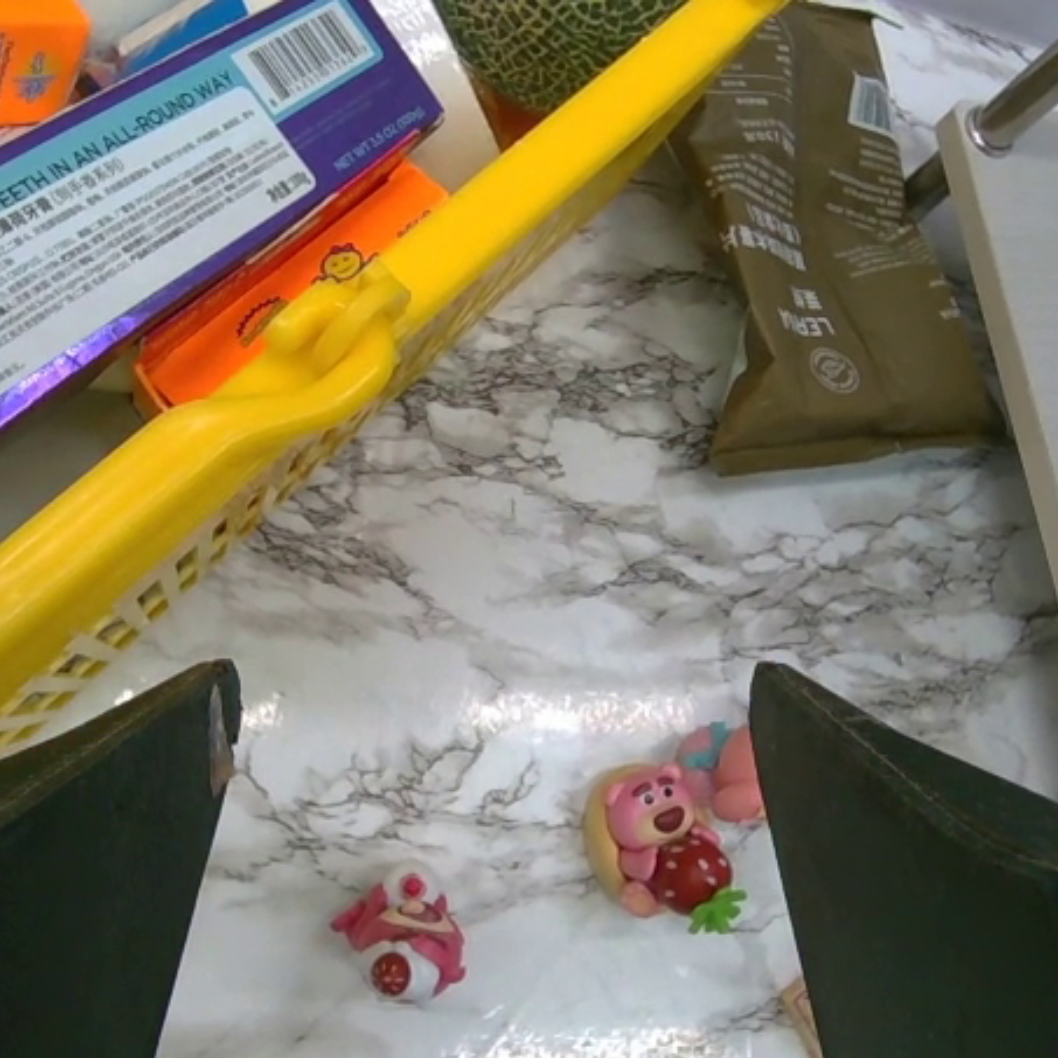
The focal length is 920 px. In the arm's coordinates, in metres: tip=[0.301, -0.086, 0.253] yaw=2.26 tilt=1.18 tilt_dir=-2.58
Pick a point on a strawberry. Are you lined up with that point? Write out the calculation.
Strawberry: at (694, 876)
Where the gripper would land if it went straight down: (333, 781)
Offset right in the picture ≈ 0.133 m
Offset up in the picture ≈ -0.037 m
Picture right, in the arm's axes = (cos(yaw), sin(yaw)) = (cos(2.26), sin(2.26)) = (-0.636, 0.772)
Picture up, in the arm's axes = (-sin(yaw), cos(yaw)) = (-0.772, -0.636)
Move = offset right × picture right + offset up × picture up = 0.133 × (-0.636, 0.772) + (-0.037) × (-0.772, -0.636) = (-0.056, 0.126) m
New position = tip + move = (0.301, -0.086) + (-0.056, 0.126) = (0.245, 0.040) m
Distance to move = √((-0.056)² + 0.126²) = 0.138 m
Lined up (within 0.02 m)? 0.138 ≥ 0.02, so no
